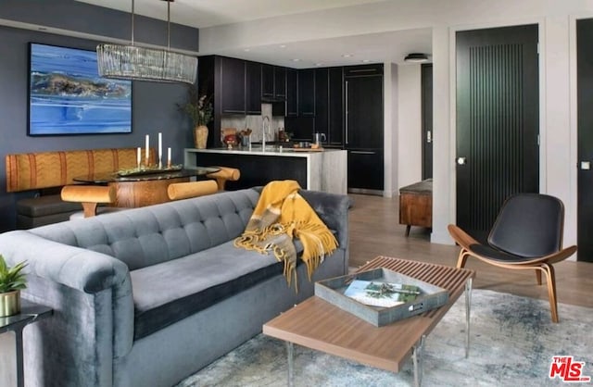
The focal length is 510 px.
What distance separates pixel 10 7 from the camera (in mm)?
5297

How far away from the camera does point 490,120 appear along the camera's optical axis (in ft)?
17.0

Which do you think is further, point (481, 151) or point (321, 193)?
point (481, 151)

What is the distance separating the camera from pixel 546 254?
145 inches

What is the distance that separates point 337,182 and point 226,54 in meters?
2.60

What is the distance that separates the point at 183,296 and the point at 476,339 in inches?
67.4

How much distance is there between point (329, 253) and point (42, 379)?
2019 millimetres

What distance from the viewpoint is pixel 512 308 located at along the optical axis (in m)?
3.49

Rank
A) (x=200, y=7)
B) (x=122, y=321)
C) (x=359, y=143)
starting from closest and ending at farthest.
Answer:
(x=122, y=321), (x=200, y=7), (x=359, y=143)

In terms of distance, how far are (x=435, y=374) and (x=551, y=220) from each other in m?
1.78

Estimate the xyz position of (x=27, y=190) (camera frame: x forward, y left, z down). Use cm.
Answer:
(589, 310, -4)

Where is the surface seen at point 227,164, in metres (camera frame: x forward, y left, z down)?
(7.70, 1.04, -0.44)

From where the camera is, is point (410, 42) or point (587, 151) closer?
point (587, 151)

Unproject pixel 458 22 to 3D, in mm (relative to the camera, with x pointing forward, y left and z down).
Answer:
(5277, -1669, -1765)

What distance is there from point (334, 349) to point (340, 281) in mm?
631

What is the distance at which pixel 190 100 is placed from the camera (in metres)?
8.05

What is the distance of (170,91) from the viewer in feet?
25.2

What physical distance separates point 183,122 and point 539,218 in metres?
5.67

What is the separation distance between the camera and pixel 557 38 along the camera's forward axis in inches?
189

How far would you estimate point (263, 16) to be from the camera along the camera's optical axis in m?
6.73

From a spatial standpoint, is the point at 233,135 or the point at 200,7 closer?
the point at 200,7

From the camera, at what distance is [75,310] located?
6.88ft

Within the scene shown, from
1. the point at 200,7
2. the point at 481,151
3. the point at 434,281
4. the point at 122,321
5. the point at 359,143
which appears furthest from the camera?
the point at 359,143
